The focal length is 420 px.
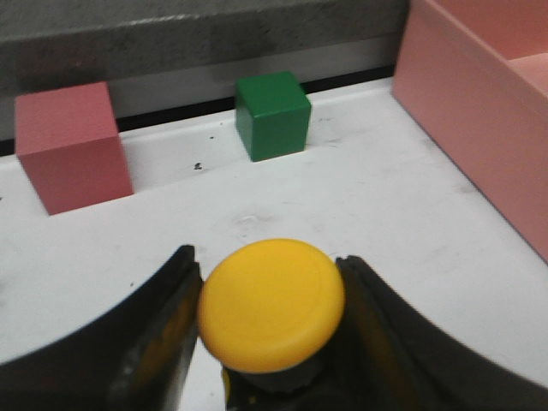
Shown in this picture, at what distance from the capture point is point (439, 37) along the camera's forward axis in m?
0.328

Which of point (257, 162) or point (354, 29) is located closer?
point (257, 162)

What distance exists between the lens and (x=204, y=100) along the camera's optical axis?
37.1 cm

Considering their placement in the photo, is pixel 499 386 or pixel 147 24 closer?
pixel 499 386

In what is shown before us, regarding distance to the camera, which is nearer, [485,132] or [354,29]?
[485,132]

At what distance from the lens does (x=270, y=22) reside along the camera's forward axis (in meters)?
0.336

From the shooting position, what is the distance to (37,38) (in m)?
0.282

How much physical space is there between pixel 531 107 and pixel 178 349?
269 millimetres

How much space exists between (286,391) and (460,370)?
0.052 m

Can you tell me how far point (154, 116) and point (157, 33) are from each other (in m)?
0.078

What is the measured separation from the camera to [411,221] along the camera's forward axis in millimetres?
316

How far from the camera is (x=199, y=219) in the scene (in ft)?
1.008

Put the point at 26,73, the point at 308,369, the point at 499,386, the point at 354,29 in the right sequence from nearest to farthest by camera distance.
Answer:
the point at 499,386 → the point at 308,369 → the point at 26,73 → the point at 354,29

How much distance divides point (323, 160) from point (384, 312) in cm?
27.2

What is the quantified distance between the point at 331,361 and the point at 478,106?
262mm

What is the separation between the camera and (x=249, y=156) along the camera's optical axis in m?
0.347

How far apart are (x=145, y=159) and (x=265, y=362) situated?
0.276m

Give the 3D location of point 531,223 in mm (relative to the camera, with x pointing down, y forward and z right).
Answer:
(25, 295, 178)

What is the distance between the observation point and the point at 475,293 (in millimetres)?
279

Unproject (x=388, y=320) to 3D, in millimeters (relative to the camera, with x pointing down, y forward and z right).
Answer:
(27, 84, 23)

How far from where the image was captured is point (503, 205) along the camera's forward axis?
314 millimetres

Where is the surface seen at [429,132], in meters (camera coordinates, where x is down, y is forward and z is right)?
(-0.048, 0.372, 0.136)

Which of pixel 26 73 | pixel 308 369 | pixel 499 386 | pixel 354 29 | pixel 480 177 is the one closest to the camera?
pixel 499 386
